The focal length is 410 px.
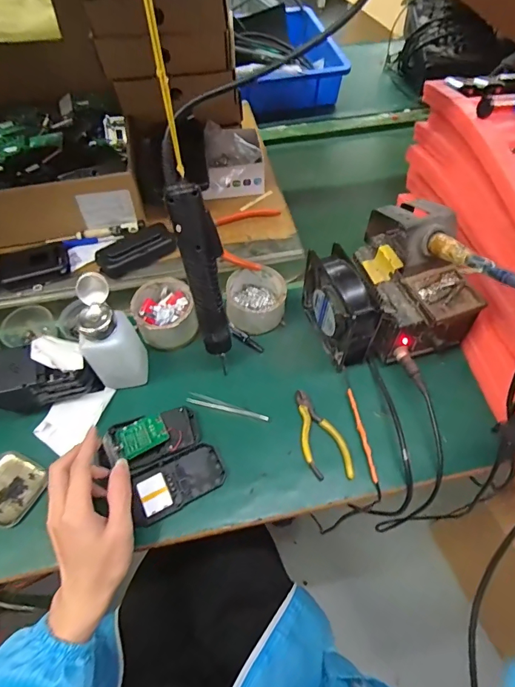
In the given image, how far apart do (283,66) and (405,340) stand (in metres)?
0.639

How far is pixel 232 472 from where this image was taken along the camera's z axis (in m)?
0.473

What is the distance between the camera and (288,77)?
80.6cm

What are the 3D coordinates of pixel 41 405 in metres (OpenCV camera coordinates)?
(-0.259, 0.075, 0.489)

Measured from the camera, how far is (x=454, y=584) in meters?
0.904

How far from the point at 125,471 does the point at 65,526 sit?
0.068 m

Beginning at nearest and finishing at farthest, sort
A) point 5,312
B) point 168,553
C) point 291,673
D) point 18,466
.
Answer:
point 291,673 < point 18,466 < point 5,312 < point 168,553

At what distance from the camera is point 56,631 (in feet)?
1.212

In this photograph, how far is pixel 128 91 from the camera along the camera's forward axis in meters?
0.595

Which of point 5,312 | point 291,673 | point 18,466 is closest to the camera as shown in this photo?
point 291,673

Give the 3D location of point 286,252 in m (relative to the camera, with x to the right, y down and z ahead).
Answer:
(0.040, -0.128, 0.572)

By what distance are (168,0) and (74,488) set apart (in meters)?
0.608

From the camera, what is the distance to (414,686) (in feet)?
2.861

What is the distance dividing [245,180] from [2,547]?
561mm

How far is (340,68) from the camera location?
0.821 metres

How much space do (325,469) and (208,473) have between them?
0.443ft

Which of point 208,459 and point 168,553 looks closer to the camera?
point 208,459

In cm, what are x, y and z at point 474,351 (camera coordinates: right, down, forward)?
(28.1, 1.1, 53.0)

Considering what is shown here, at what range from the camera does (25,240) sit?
57.6 centimetres

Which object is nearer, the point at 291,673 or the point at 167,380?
the point at 291,673

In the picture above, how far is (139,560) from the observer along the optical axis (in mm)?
632

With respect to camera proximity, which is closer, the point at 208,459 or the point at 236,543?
the point at 208,459

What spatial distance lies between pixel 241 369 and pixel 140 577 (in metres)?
0.359
